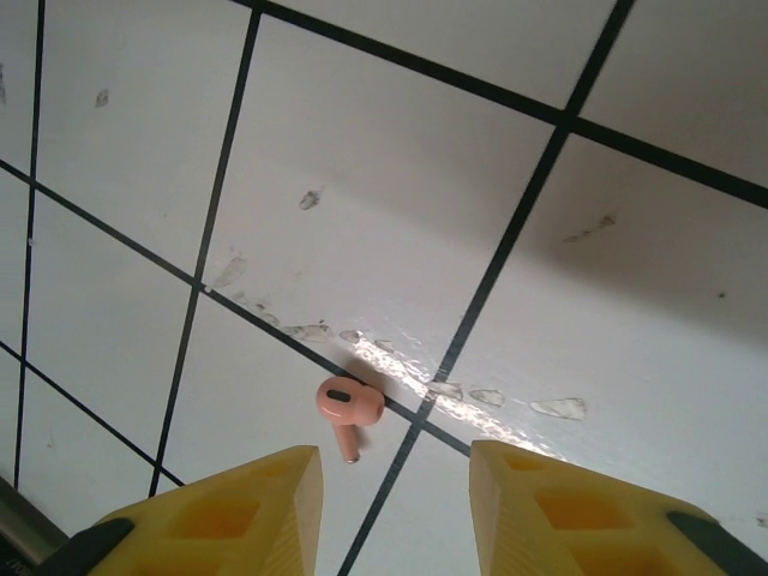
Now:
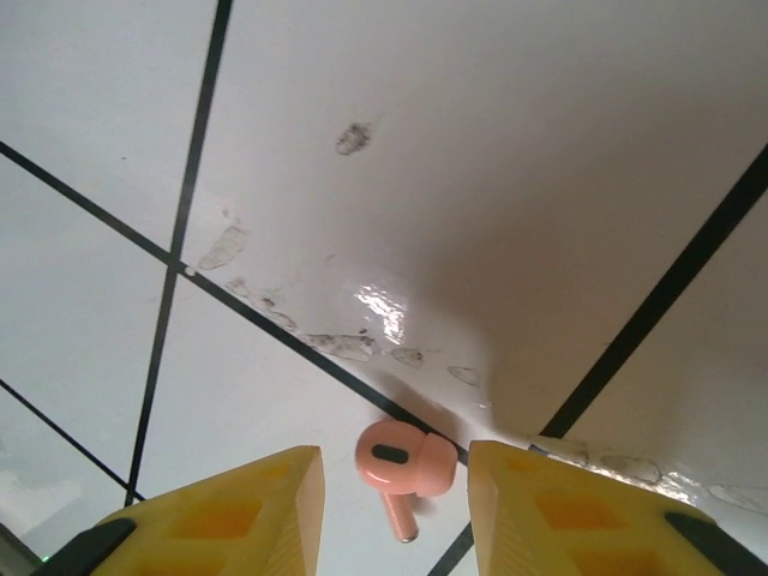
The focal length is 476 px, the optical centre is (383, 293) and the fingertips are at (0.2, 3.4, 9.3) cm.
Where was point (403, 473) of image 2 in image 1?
[347, 409]
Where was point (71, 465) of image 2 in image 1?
[109, 450]
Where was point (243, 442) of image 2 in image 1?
[243, 412]
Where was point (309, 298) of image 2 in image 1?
[286, 301]
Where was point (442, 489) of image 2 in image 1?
[372, 420]
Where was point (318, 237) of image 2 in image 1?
[291, 261]
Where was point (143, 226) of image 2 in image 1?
[175, 260]
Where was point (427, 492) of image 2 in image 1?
[362, 422]
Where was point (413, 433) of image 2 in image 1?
[354, 384]
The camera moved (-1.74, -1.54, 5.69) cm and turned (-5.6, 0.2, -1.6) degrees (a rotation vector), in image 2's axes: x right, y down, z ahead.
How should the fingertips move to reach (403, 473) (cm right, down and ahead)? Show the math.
Match in image 1: (347, 409)
Lens distortion: small
Without the rotation = (347, 409) rotated by (5.6, -0.2, 1.6) degrees = (343, 360)
Disparity in y = 360 - 473 = -113 px
Pixels from centre = 360 - 293 = 67 px
Depth = (focal length * move down - pixels from centre * move ahead) / disparity = (476 * (-1.54) - 67 * 5.69) / (-113) = (-733.04 - 381.23) / (-113) = -1114.27 / (-113) = 9.9 cm
Right of the camera = (x - centre x) * depth / focal length = (403 - 383) * 9.9 / 476 = 0.4 cm
Down from the camera = (y - centre y) * depth / focal length = (473 - 293) * 9.9 / 476 = 3.7 cm
From the fingertips = (right, down, depth) - fingertips = (0.4, 3.7, 9.9) - (0.2, 3.4, 9.3) = (0.2, 0.3, 0.6) cm
If I closed now, would that point be between the fingertips? yes
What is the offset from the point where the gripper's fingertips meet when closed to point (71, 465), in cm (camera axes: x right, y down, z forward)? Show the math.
Match in image 1: (109, 450)
Lens distortion: small
Without the rotation = (109, 450) rotated by (5.6, -0.2, 1.6) degrees = (110, 393)
Disparity in y = 393 - 465 = -72 px
Pixels from centre = 393 - 293 = 100 px
Depth = (focal length * move down - pixels from centre * move ahead) / disparity = (476 * (-1.54) - 100 * 5.69) / (-72) = (-733.04 - 569) / (-72) = -1302.04 / (-72) = 18.1 cm
Right of the camera = (x - centre x) * depth / focal length = (71 - 383) * 18.1 / 476 = -11.9 cm
Down from the camera = (y - centre y) * depth / focal length = (465 - 293) * 18.1 / 476 = 6.5 cm
From the fingertips = (right, down, depth) - fingertips = (-11.9, 6.5, 18.1) - (0.2, 3.4, 9.3) = (-12.1, 3.1, 8.8) cm
If I closed now, would that point be between the fingertips? no
